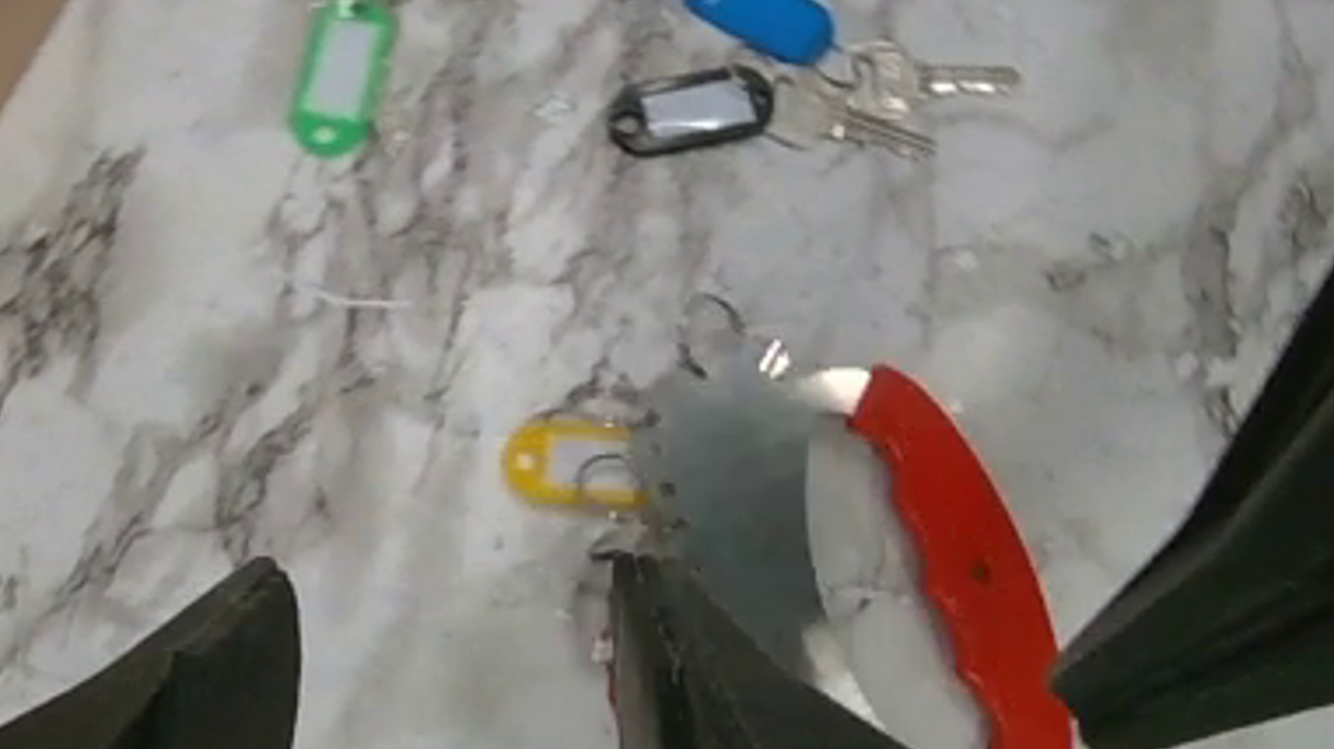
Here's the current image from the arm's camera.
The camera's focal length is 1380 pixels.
<question>Camera distance of the yellow key?</question>
<answer>36.2 cm.</answer>
<question>Grasp planning: width of the yellow key?</question>
<answer>3.3 cm.</answer>
